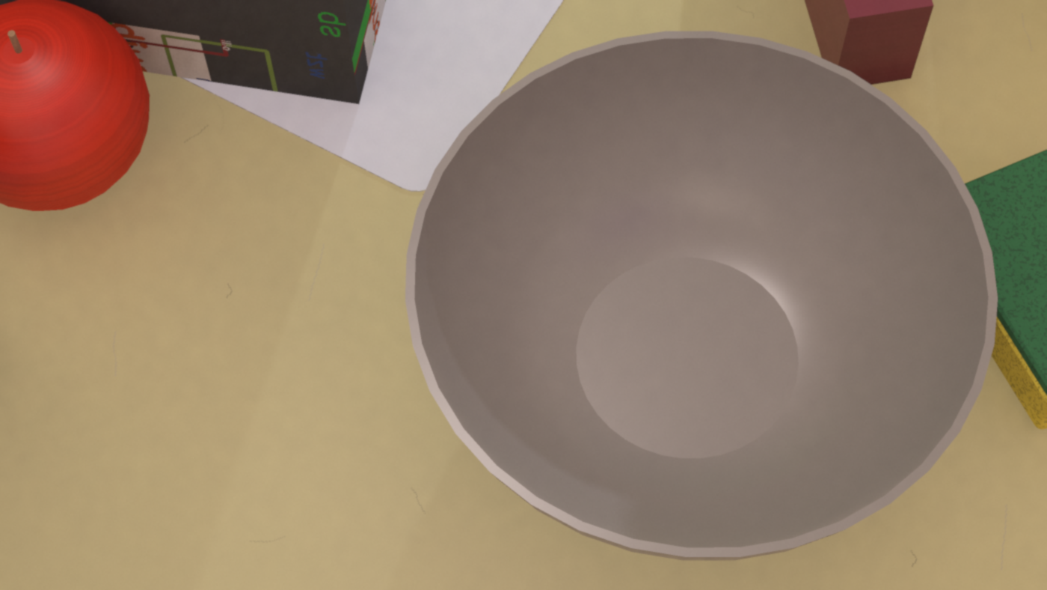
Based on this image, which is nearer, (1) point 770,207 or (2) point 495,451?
(2) point 495,451

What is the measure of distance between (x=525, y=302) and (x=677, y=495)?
0.088 meters

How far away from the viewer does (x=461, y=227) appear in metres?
0.660

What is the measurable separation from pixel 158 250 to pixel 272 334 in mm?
55

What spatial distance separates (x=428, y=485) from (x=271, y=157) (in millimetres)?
144

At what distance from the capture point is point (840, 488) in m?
0.632

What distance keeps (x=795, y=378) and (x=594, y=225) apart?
0.296 ft

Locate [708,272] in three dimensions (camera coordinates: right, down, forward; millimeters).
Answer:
(66, -8, 694)

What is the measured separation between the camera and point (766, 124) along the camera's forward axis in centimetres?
68.5

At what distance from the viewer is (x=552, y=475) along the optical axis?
63.9 centimetres

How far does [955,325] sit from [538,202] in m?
0.151

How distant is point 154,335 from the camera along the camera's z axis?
68.8 cm

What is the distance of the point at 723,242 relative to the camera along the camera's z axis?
2.288 feet

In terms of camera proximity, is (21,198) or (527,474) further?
(21,198)

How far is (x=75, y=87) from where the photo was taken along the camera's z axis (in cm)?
66.0

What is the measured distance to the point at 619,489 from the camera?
0.648 m

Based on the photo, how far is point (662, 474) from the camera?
65.7 cm

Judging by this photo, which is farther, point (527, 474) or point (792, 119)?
point (792, 119)

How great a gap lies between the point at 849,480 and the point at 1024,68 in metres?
0.198

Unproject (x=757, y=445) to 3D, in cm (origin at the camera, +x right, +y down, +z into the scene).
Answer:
(8.0, 5.1, 66.3)

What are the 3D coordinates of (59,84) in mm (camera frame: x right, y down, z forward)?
(-158, -72, 658)
